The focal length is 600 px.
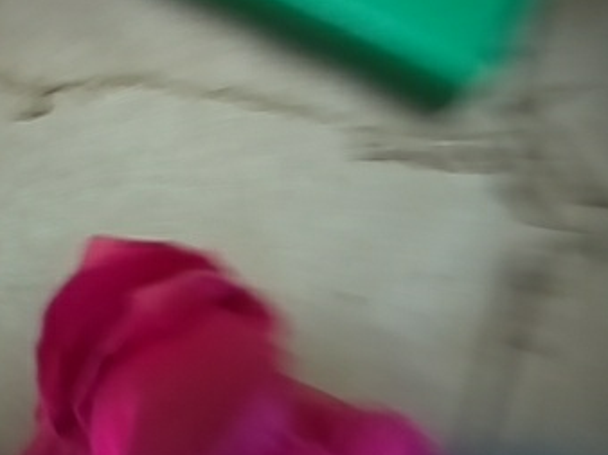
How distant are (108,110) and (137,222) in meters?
0.018

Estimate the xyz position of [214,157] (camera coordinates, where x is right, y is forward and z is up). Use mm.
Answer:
(-14, 96, 11)

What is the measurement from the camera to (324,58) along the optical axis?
3.95 inches

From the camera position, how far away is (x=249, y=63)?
0.099 metres

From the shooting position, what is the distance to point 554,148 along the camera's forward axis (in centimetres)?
10.3

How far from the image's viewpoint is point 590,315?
0.100 m

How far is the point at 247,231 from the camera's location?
0.096m

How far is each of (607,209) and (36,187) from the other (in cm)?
9.3

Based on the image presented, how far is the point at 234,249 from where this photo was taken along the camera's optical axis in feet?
0.312

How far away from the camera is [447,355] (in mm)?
97

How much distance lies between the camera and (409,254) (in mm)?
98

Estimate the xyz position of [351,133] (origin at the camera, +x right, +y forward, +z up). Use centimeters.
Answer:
(0.8, 10.0, 1.5)

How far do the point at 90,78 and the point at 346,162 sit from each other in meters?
0.043

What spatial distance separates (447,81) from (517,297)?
1.42 inches

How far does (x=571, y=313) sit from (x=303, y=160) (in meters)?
0.050

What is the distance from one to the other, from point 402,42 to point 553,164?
0.110 feet

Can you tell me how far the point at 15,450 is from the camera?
8.7 cm

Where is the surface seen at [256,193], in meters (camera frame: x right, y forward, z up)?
(-0.007, 0.097, 0.006)
